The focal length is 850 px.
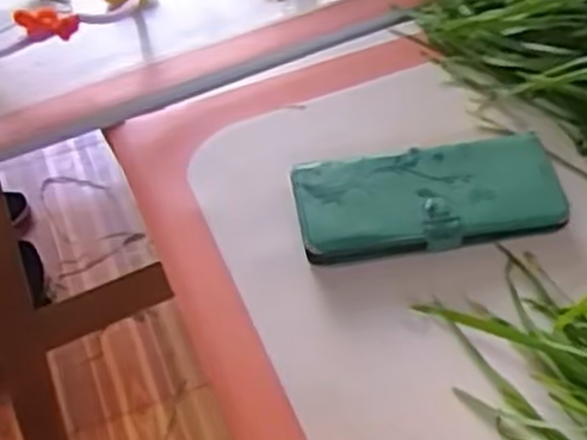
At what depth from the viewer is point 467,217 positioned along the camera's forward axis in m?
0.506

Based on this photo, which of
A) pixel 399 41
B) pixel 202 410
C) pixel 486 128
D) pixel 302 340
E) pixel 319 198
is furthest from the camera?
pixel 202 410

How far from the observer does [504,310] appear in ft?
1.573

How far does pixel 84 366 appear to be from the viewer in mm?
1312

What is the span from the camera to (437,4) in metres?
0.666

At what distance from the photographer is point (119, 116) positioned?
0.613 metres

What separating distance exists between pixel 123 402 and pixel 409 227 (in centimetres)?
88.0

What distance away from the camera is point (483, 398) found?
442 millimetres

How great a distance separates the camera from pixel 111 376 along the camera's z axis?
129.7 cm

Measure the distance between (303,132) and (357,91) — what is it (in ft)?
0.187

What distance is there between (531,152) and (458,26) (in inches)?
5.69

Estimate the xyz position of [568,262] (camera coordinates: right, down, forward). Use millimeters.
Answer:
(166, 26, 500)

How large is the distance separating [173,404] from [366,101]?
783 millimetres

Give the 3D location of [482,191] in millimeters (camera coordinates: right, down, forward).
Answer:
(117, -18, 517)

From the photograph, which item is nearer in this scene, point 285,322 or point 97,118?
point 285,322

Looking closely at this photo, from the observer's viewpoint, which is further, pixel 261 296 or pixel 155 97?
pixel 155 97

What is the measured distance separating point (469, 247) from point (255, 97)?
0.199 meters

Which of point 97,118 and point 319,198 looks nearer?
point 319,198

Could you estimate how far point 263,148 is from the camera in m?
0.575

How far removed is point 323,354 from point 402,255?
83 millimetres

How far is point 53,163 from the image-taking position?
1.580 meters

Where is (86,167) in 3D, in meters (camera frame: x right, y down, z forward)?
(-0.378, -0.095, 1.583)

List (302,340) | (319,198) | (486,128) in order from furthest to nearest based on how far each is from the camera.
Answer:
(486,128), (319,198), (302,340)
